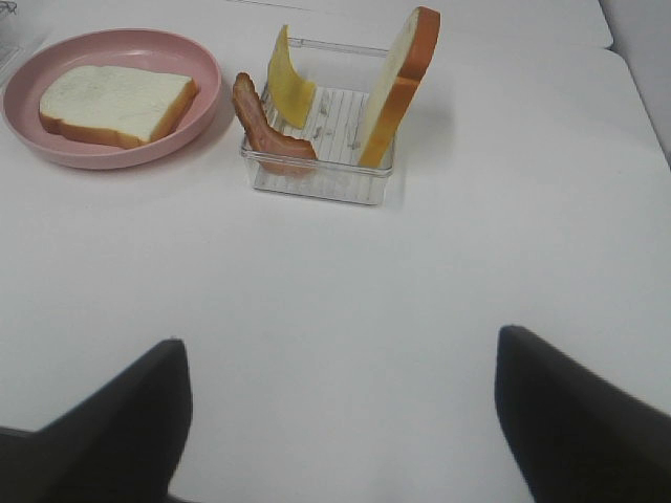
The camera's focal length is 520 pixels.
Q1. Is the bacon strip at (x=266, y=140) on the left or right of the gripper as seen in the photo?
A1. Left.

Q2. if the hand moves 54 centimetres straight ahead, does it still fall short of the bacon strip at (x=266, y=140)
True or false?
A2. False.

